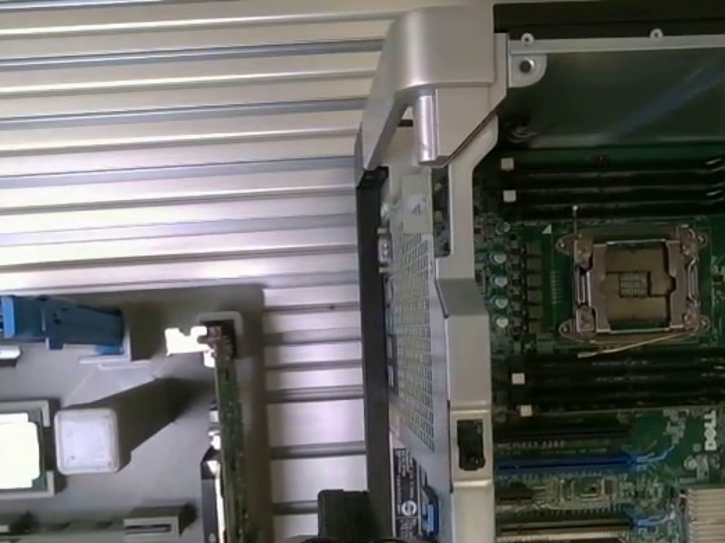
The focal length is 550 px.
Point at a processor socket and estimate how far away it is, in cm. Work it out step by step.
Position in the image: (636, 285)
Opposite edges: (573, 288), (697, 282)
Size in the image = sqrt((697 - 573)^2 + (288 - 282)^2) = 124 px
Actual size: about 8.3 cm
Distance = focal length * actual size / size in the image = 550 * 8.3 / 124 = 36.8 cm
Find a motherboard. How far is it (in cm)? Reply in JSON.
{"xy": [613, 253], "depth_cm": 35.6}
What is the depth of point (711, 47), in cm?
21.3
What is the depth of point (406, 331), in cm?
28.9
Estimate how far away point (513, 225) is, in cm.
35.6
